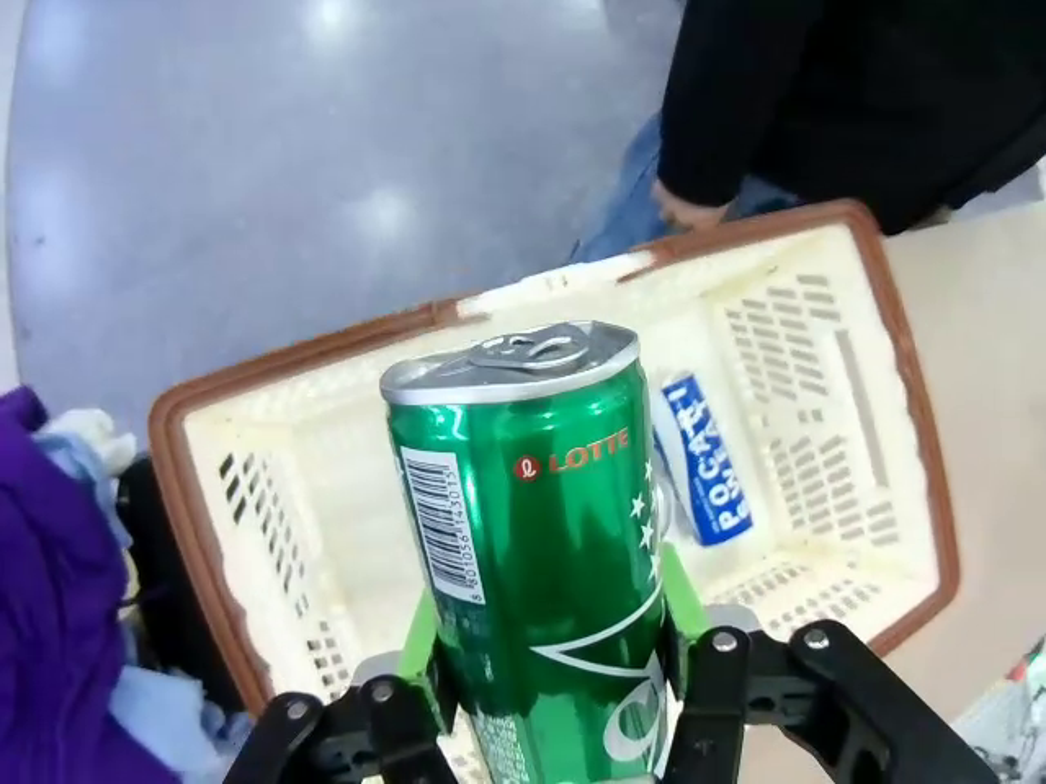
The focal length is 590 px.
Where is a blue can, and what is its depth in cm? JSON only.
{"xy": [703, 459], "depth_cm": 42.1}
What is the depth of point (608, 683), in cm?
10.7
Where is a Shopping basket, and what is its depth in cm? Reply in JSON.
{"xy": [850, 474], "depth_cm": 36.5}
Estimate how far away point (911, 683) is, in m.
0.509
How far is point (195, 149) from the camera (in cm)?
126.1
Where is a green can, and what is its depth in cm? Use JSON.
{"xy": [531, 541], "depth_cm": 9.7}
